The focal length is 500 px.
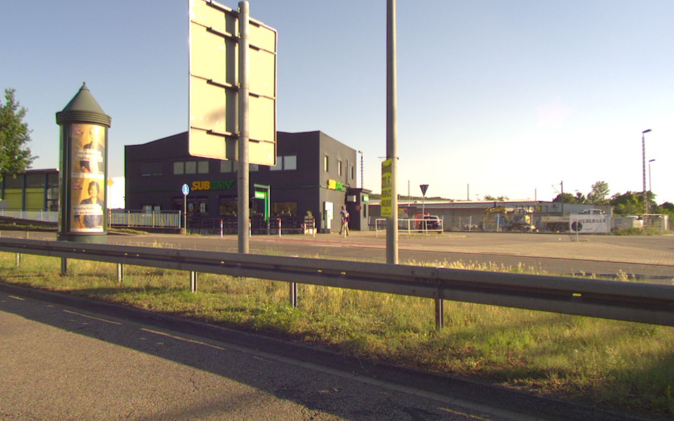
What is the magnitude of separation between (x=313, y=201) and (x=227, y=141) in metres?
27.0

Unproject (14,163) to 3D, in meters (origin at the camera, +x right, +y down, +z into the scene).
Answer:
(-22.71, -3.21, 33.60)

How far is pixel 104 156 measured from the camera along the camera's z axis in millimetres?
16074

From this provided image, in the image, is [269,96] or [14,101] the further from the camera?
[14,101]

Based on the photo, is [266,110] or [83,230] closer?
[266,110]

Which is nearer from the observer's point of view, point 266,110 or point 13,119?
point 266,110

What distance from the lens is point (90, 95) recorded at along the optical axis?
52.7 feet

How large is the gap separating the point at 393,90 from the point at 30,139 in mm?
34865

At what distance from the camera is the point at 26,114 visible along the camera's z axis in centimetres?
3407

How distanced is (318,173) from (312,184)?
3.01ft

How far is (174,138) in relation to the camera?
4069 centimetres

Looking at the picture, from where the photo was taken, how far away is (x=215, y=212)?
130ft

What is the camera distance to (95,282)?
8.49 m

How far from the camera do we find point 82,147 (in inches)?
609

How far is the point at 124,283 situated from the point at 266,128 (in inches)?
178

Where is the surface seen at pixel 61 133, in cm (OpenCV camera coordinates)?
(-885, -240, 1546)

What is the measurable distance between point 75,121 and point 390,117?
11.6 m

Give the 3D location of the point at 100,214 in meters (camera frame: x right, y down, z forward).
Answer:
(-7.74, 0.11, 15.88)

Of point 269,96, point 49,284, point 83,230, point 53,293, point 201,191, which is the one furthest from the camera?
point 201,191

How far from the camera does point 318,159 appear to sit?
36.9 metres

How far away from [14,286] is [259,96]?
19.9ft

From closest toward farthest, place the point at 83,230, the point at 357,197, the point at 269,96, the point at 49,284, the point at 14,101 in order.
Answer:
the point at 49,284 → the point at 269,96 → the point at 83,230 → the point at 14,101 → the point at 357,197

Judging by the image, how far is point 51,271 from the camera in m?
10.5
